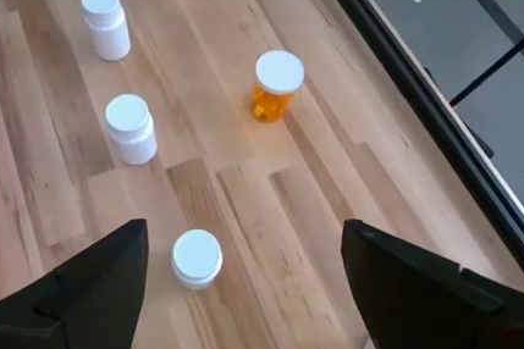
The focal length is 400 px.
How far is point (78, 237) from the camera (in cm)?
35.9
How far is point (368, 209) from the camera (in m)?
0.385
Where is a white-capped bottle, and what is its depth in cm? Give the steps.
Location: (128, 117)
Endpoints: (110, 136), (153, 122)
Size in the image = sqrt((153 - 110)^2 + (136 - 122)^2) = 45 px
Physical size: about 3.8 cm
Depth = focal length * physical size / size in the image = 400 * 3.8 / 45 = 33.8 cm
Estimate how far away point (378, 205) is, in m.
0.387
